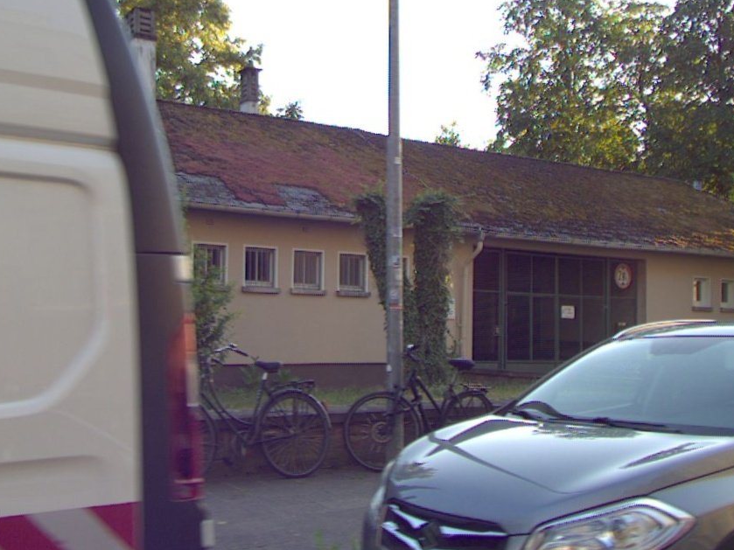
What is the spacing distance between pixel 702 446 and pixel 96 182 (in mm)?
2519

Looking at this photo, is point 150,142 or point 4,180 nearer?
point 4,180

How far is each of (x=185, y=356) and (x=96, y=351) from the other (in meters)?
0.23

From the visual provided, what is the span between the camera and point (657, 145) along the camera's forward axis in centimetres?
3530

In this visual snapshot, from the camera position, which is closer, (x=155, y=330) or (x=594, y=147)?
(x=155, y=330)

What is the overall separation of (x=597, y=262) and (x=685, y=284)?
2.30m

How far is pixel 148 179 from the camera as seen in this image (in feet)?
7.01

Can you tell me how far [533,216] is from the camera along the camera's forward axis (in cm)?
2104

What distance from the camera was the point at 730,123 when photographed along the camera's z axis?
108 feet

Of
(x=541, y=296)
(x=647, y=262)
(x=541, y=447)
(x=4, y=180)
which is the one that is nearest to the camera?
(x=4, y=180)

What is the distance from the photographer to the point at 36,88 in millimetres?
2109

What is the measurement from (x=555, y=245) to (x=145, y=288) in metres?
19.8

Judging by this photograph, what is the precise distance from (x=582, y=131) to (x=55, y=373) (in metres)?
40.6

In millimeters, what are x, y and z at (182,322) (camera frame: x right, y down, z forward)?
(-495, 120, 2245)

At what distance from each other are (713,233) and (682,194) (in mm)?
3818

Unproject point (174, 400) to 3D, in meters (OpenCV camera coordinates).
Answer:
(-0.51, 0.32, 2.22)

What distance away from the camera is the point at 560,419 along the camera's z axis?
14.0ft

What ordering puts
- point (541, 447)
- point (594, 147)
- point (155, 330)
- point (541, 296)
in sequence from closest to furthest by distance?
point (155, 330) < point (541, 447) < point (541, 296) < point (594, 147)

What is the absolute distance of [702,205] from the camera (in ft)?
93.1

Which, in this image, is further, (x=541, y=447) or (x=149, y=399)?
(x=541, y=447)

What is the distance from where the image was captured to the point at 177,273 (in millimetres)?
2242

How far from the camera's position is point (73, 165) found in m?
2.13

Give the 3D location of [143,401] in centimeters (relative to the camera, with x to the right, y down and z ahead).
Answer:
(-59, 32, 219)
